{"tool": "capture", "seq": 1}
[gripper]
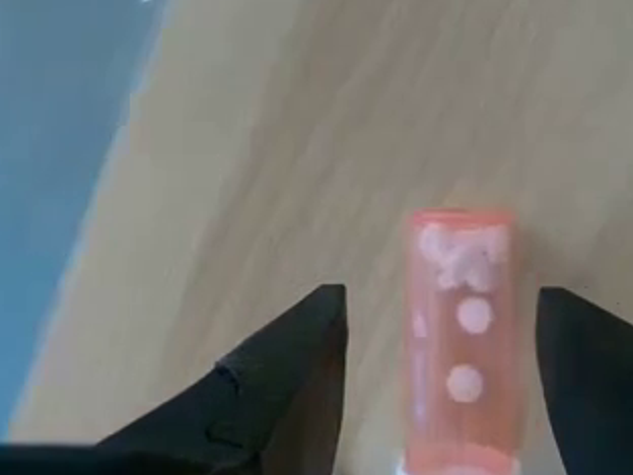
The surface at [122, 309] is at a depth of 18cm.
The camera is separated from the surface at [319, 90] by 15cm.
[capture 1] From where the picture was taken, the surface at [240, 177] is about 16cm away.
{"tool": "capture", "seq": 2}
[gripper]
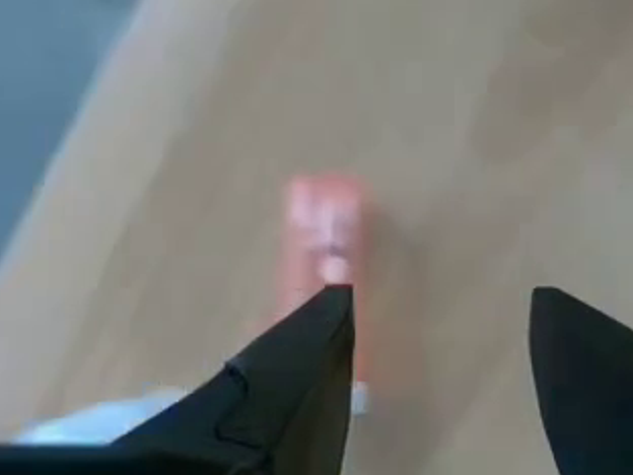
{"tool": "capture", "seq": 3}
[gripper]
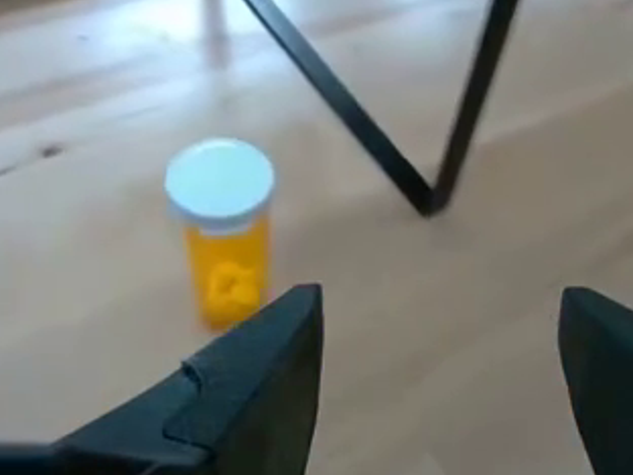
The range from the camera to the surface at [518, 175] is 25cm.
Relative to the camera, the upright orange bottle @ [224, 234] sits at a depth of 16cm.
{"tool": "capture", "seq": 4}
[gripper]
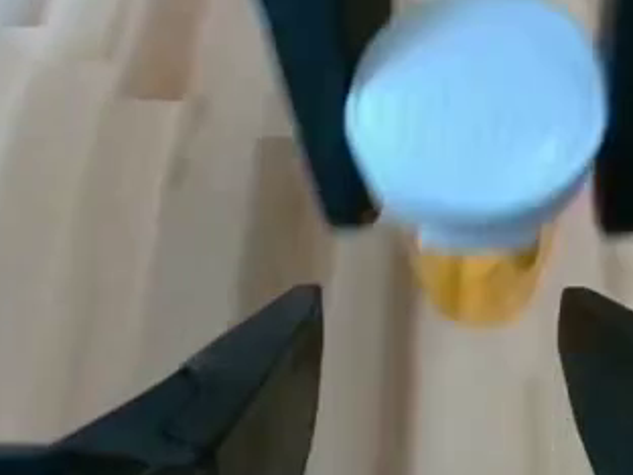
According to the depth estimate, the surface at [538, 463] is 28cm from the camera.
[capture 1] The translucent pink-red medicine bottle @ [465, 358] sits 15cm from the camera.
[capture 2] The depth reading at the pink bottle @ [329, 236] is 20cm.
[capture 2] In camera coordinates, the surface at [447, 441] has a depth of 18cm.
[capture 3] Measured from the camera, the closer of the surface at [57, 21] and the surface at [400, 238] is the surface at [400, 238].
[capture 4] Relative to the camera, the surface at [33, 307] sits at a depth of 33cm.
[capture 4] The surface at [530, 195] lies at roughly 7cm from the camera.
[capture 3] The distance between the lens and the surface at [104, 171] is 24cm.
